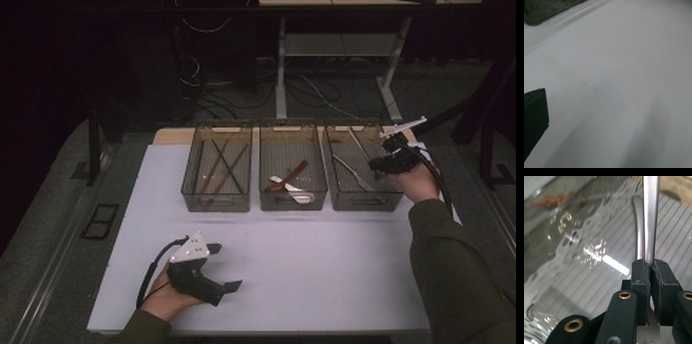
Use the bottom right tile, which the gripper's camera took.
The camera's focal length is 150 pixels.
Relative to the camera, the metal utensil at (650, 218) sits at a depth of 77mm.
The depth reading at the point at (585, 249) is 198mm.
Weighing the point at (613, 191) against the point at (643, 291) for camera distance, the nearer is the point at (643, 291).
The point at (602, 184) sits 163mm from the camera.
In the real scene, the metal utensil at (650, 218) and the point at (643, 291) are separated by 38mm, point to point.
